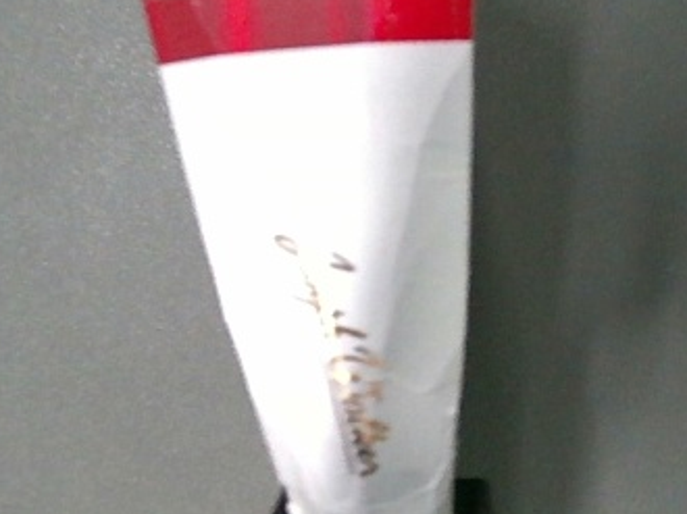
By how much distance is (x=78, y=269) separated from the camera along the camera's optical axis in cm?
21.4

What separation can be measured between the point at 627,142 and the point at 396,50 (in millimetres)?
115

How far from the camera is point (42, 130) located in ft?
0.68

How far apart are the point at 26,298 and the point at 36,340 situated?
11 mm

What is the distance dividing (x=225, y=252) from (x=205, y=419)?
120mm

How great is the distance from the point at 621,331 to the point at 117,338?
0.13m

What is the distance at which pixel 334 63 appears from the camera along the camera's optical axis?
10.0cm

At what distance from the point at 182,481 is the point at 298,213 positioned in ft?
0.47

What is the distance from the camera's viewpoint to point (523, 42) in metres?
0.19

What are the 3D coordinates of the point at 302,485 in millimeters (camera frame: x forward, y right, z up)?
(115, -5, -32)

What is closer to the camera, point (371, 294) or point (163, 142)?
point (371, 294)

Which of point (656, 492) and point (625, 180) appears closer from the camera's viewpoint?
point (625, 180)

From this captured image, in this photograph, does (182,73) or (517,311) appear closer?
(182,73)

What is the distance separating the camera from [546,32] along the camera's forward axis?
0.626ft

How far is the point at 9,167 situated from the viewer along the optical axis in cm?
20.9

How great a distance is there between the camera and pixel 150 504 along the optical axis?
229 mm

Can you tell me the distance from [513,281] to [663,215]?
42 mm

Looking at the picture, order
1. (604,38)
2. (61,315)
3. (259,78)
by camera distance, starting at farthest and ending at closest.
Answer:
(61,315) > (604,38) > (259,78)

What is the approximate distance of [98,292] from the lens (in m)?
0.21

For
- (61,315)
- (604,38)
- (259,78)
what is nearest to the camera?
(259,78)

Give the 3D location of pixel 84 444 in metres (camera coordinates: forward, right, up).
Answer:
(0.226, -0.069, -0.050)

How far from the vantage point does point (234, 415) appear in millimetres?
221

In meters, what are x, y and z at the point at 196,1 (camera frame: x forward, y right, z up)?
(0.103, -0.018, 0.032)
